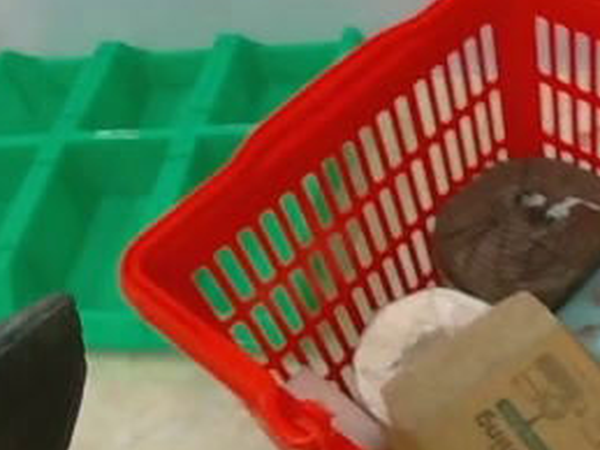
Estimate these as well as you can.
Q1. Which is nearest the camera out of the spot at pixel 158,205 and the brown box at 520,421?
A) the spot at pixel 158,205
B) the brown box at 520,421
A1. B) the brown box at 520,421

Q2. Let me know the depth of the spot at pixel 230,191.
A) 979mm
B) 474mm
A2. B) 474mm

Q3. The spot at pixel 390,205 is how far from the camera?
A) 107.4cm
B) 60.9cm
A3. B) 60.9cm

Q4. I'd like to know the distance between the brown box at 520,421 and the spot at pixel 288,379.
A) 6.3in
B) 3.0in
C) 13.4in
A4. A) 6.3in

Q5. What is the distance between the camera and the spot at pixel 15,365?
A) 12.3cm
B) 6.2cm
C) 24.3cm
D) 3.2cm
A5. A) 12.3cm

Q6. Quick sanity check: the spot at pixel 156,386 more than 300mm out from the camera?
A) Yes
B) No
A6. A) Yes

